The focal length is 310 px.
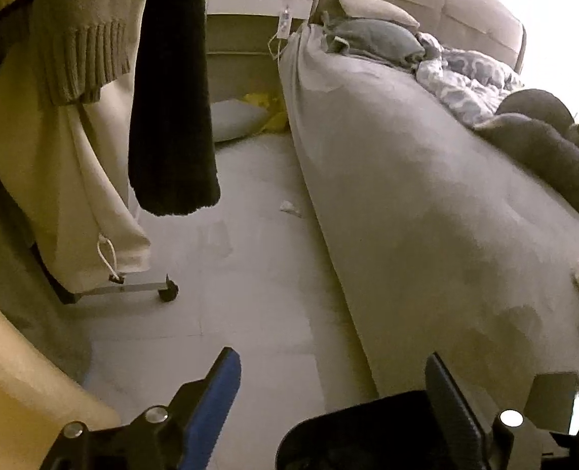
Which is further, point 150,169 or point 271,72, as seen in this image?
point 271,72

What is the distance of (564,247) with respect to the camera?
0.955 ft

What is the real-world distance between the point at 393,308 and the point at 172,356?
1.466 ft

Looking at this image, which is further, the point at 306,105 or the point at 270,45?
the point at 270,45

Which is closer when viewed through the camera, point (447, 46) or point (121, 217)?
point (121, 217)

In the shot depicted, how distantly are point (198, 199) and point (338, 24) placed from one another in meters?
1.12

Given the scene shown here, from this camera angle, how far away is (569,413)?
0.265 feet

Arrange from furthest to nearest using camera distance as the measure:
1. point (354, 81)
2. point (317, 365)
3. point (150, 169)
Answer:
point (354, 81), point (317, 365), point (150, 169)

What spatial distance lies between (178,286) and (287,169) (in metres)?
0.61

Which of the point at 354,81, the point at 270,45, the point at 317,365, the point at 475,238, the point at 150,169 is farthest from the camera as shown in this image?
the point at 270,45

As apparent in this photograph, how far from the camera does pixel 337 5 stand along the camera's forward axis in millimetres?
1196

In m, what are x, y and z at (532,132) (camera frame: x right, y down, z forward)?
(0.439, -0.210, 0.428)

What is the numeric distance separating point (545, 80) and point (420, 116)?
87.90 inches

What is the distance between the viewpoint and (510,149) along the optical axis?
479 millimetres

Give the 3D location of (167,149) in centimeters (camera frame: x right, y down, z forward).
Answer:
(-17.4, -12.3, 40.7)

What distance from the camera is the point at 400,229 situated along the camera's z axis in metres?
0.45

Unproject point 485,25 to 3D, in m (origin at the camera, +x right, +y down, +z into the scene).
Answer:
(1.140, -1.386, 1.337)

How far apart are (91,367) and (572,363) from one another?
78.8 cm

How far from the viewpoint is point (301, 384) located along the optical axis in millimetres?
568

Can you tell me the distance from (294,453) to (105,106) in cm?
39.2

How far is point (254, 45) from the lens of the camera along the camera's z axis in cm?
140.8

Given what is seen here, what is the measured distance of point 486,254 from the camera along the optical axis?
30.0cm

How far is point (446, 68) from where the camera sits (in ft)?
3.88
